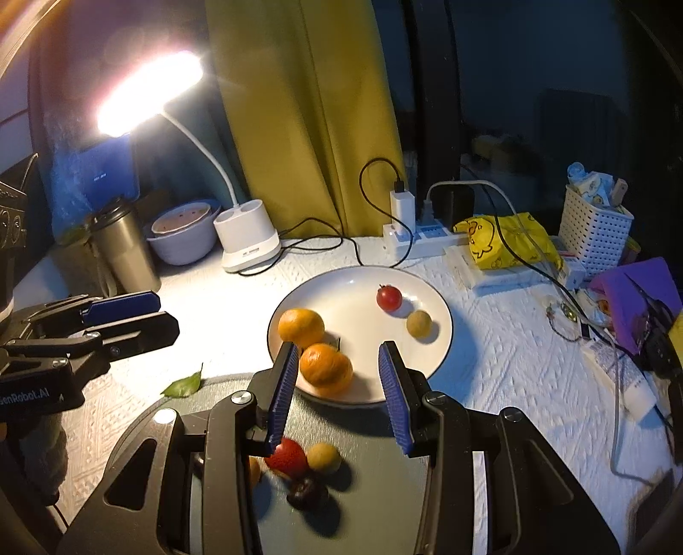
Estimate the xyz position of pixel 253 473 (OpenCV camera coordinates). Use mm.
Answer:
(-59, 136, 139)

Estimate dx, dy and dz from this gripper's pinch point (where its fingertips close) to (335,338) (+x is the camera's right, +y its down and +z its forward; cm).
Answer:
(-0.4, 2.4, 13.5)

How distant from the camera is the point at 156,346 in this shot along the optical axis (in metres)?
0.109

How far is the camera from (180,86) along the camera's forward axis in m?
0.199

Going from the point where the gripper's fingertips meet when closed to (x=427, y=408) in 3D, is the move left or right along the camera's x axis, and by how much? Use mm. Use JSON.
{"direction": "right", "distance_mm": 28}

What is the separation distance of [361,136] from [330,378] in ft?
1.015

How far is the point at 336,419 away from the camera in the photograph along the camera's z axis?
0.194 m

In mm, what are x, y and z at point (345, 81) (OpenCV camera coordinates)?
(10, -258, 273)

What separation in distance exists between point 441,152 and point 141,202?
0.563 metres

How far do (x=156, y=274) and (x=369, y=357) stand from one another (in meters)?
0.372

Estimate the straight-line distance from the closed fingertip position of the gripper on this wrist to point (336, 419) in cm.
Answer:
10.1

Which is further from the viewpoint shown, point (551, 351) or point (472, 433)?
point (551, 351)

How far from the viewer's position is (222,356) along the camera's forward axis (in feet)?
0.857

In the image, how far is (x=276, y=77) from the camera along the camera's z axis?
262 mm

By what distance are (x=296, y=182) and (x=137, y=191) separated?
0.338m

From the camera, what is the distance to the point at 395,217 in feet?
1.205

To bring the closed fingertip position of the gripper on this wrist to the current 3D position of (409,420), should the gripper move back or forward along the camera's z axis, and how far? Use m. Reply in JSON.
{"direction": "back", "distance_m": 0.059}

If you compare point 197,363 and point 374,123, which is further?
point 374,123

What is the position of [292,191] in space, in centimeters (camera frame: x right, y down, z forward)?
(-7.5, -14.3, 40.8)

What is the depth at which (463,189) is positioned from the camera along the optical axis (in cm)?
32.1

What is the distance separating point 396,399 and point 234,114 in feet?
1.379

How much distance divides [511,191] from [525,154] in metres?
0.085

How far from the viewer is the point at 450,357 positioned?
0.228 meters

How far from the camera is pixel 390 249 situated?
37.9cm

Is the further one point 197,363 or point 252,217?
point 252,217

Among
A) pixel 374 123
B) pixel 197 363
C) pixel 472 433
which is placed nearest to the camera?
pixel 472 433

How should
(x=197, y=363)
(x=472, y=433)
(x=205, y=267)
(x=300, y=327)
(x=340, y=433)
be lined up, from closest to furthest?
1. (x=472, y=433)
2. (x=340, y=433)
3. (x=300, y=327)
4. (x=197, y=363)
5. (x=205, y=267)
